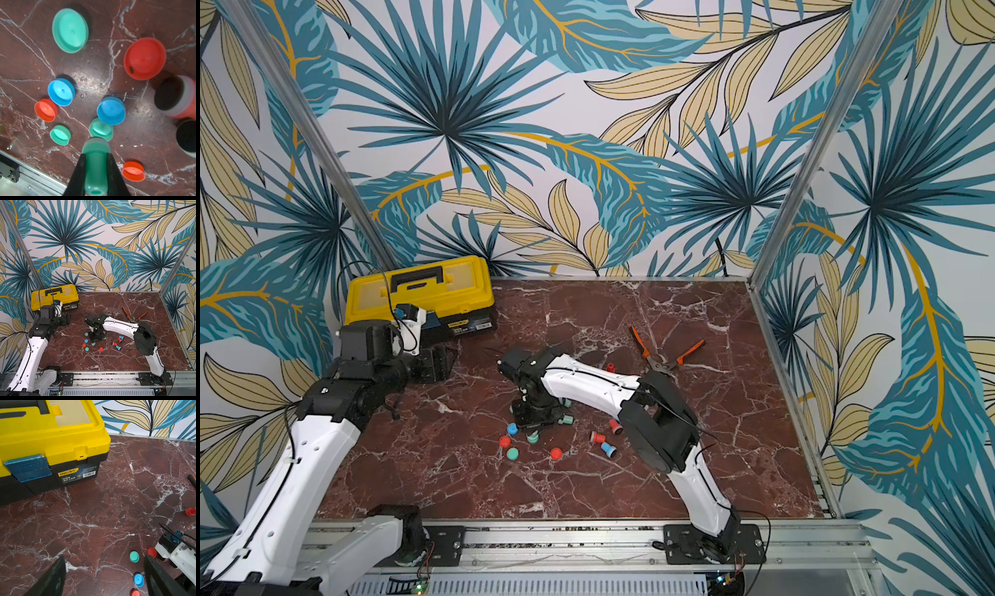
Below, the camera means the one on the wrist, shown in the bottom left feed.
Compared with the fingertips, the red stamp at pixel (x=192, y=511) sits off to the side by 304mm right.
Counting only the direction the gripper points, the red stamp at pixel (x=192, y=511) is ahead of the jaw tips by 259mm.
